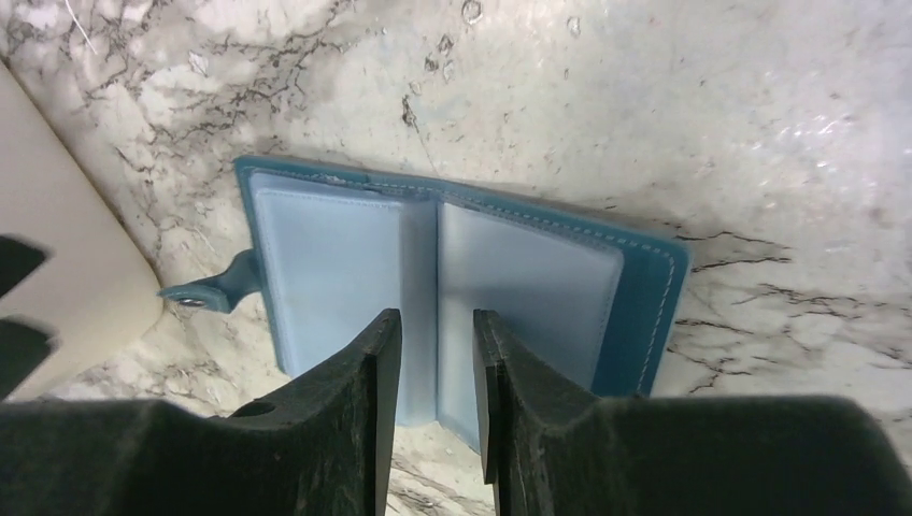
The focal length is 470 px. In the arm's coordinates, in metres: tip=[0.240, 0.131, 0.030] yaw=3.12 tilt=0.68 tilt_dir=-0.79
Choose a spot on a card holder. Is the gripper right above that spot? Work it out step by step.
Card holder: pixel (345, 259)
Spot straight below the gripper: (456, 302)
Gap right in the image ≈ -0.037 m
Gap up in the image ≈ 0.012 m
Image right, in the arm's axes = (cos(yaw), sin(yaw)) = (cos(3.12), sin(3.12)) = (-1.000, 0.022)
Image up, in the arm's axes = (-sin(yaw), cos(yaw)) = (-0.022, -1.000)
Move = gap right × image right + gap up × image up = -0.037 × (-1.000, 0.022) + 0.012 × (-0.022, -1.000) = (0.037, -0.013) m
Target = tip + move = (0.240, 0.131) + (0.037, -0.013) = (0.277, 0.118) m
Length of the move = √(0.037² + (-0.013)²) = 0.039 m
Lined up (within 0.02 m)? 0.039 ≥ 0.02, so no
